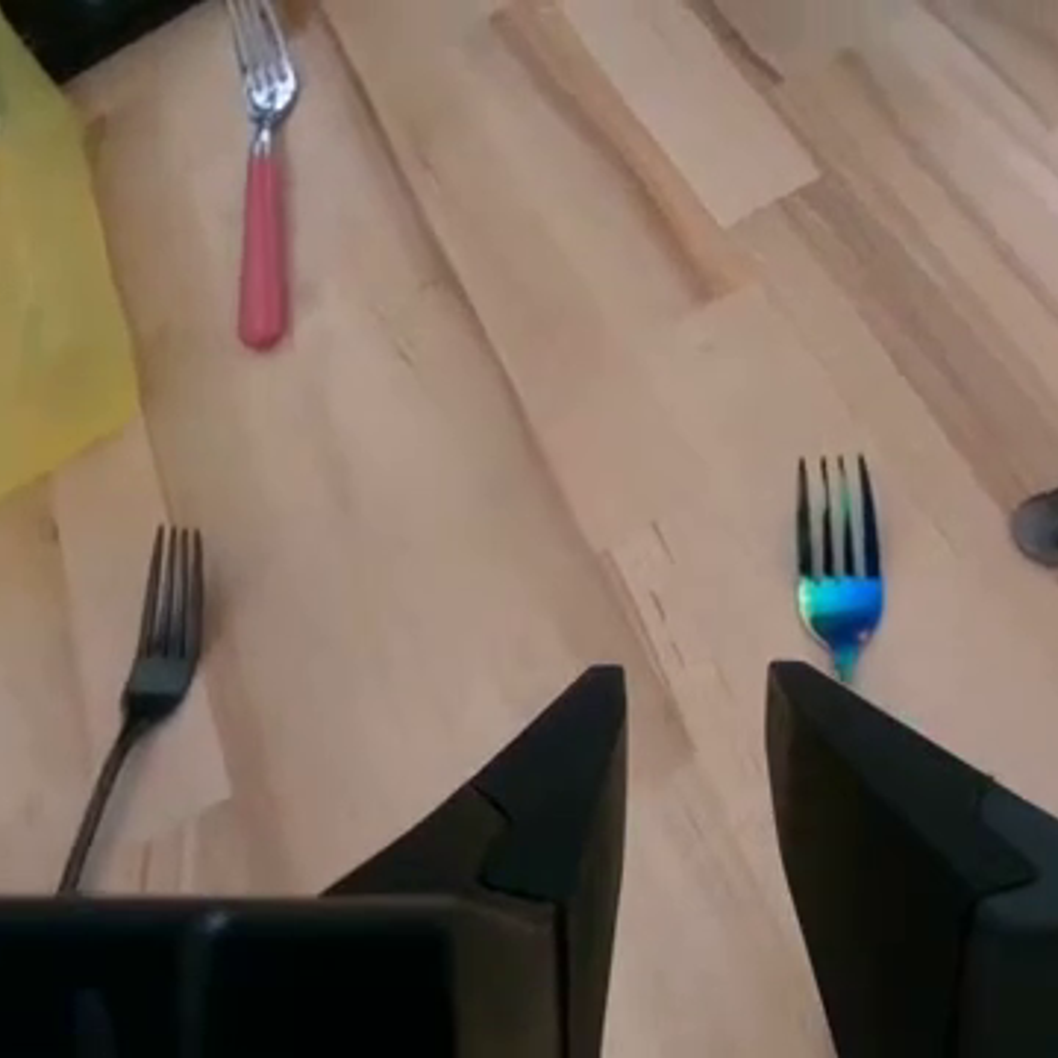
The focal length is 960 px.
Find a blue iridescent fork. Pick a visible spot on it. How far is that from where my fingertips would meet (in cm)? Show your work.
Where the fingertips would meet: at (709, 697), depth ≈ 10.9 cm
Blue iridescent fork: at (841, 583), depth ≈ 27.6 cm
Ahead = object depth - fingertip depth = 27.6 - 10.9 = 16.7 cm
Right of the fingertips ≈ 5.5 cm
Down from the fingertips ≈ -0.5 cm
Total distance = √(ahead² + right² + down²) = √(16.7² + 5.5² + (-0.5)²) = 17.6 cm
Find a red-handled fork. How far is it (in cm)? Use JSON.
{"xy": [265, 69], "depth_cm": 44.8}
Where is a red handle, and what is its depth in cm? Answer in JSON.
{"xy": [265, 268], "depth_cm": 39.1}
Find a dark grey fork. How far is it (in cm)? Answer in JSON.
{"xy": [168, 648], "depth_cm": 32.7}
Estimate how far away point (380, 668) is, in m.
0.31
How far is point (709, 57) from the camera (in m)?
0.38
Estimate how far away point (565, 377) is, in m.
0.34
